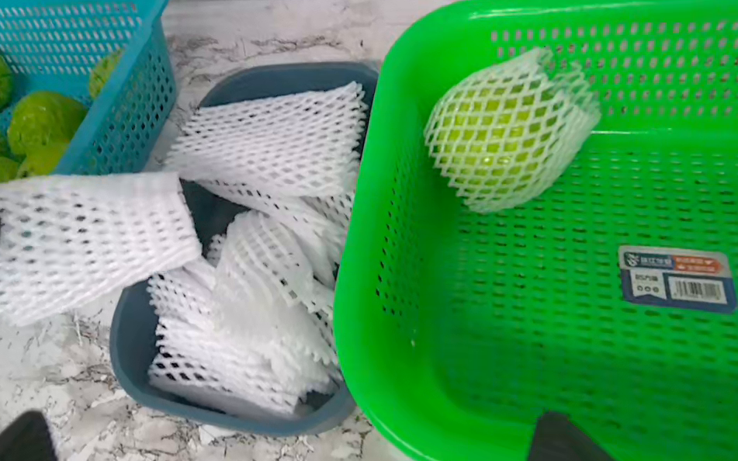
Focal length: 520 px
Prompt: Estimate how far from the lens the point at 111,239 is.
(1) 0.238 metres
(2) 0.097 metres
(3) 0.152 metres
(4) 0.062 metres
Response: (1)

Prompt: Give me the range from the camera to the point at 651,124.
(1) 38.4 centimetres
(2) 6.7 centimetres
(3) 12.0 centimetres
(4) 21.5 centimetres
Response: (1)

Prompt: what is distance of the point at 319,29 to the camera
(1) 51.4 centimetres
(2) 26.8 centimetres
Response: (1)

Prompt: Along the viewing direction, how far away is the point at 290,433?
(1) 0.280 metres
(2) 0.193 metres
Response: (1)

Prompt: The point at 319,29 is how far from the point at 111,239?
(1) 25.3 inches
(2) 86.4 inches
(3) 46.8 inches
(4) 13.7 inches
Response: (4)

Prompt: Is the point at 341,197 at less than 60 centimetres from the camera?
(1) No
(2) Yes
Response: (2)

